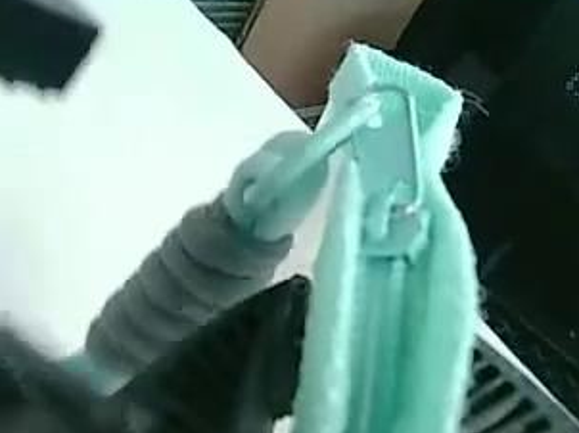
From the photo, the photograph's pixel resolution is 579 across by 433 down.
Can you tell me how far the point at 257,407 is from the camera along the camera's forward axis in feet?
0.35

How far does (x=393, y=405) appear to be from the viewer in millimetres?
101

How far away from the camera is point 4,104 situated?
365 mm

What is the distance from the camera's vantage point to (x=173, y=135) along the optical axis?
40.8 cm

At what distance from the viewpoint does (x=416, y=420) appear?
0.10 m

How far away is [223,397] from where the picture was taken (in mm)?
105

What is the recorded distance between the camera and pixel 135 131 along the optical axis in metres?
0.40

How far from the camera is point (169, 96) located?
1.388 ft

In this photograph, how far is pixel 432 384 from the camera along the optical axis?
0.10 m

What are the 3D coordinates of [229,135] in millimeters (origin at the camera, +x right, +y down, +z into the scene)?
(-29, -40, 428)
